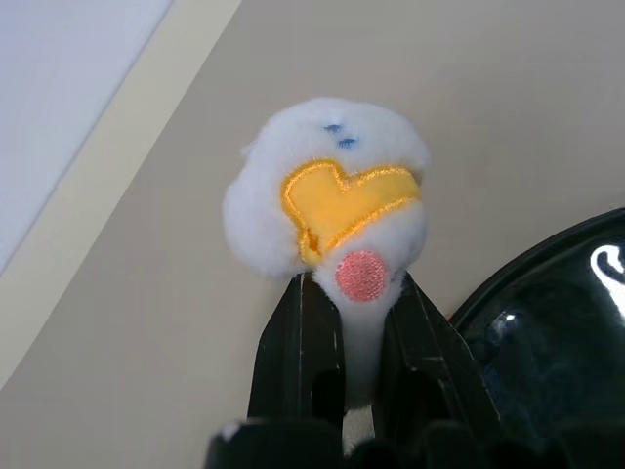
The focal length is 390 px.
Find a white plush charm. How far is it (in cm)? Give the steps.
Location: (322, 200)
Endpoints: (223, 209), (405, 270)
Span in the image = sqrt((405 - 223)**2 + (270 - 209)**2) = 192 px
Real span ~ 4.0 cm
Distance from the camera = focal length * real span / span in the image = 390 * 4.0 / 192 = 8.1 cm
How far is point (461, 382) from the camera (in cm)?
6.1
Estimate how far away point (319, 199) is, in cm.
7.8
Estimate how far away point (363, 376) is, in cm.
7.0
